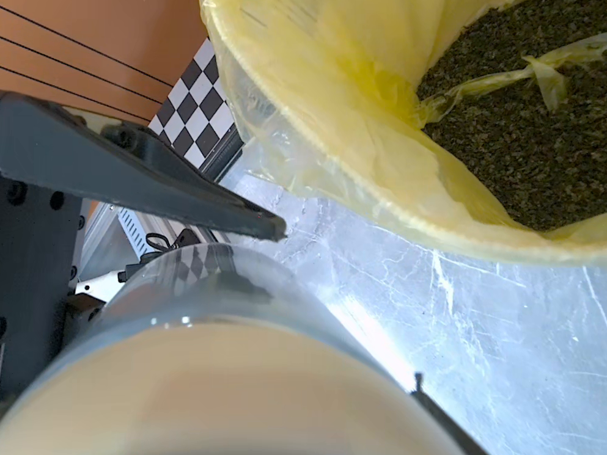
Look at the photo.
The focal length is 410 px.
1. Can you tell how far point column 223, row 201 is from the camera? A rough figure will do.
About 0.11 m
2. what is distance of point column 521, row 111 to the camera
A rough figure will do.
About 0.39 m
3. If I'm looking through this camera, how far away is point column 338, row 270? A rough figure will do.
About 0.49 m
4. How far away from the viewer does point column 525, row 382 sit? A rough figure will do.
About 0.40 m
5. Tell me the distance from the viewpoint to point column 220, row 0. A rough figure will do.
About 0.20 m
6. Point column 579, row 190 is how far from the camera? A rough figure will do.
About 0.37 m
7. what is distance of point column 579, row 65 to the camera
A rough figure will do.
About 0.37 m
